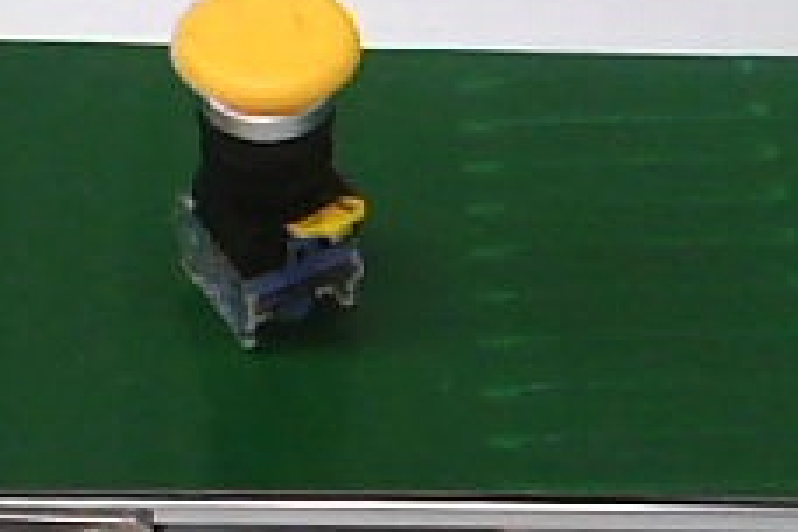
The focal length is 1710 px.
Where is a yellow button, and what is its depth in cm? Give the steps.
Pixel: (267, 47)
Endpoints: (173, 49), (358, 49)
Apparent size = 358 - 173 = 185 px
Real size ≈ 3.7 cm
Depth = focal length * real size / apparent size = 1710 * 3.7 / 185 = 34.2 cm
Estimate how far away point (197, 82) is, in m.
0.34
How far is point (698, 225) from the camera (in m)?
0.41
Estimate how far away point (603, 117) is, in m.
0.44
